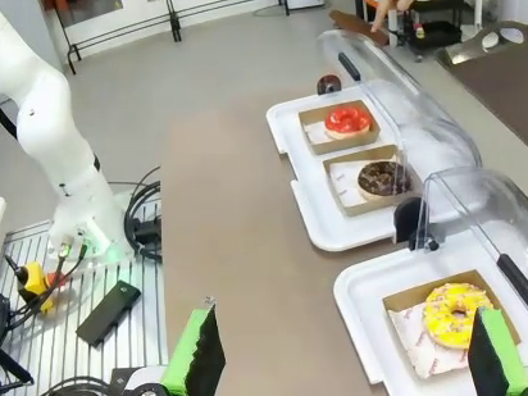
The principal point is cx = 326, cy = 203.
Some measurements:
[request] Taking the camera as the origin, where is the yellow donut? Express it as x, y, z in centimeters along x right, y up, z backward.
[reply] 15.6, -15.9, -55.8
